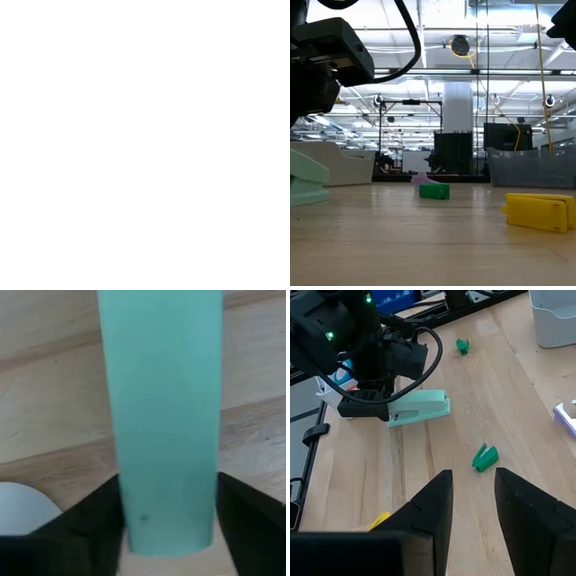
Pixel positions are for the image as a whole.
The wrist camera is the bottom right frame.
Q: How far is the pale purple stapler remover at x=575, y=417 from my fingertips? Report lengths in mm. Roughly is fine.
A: 289
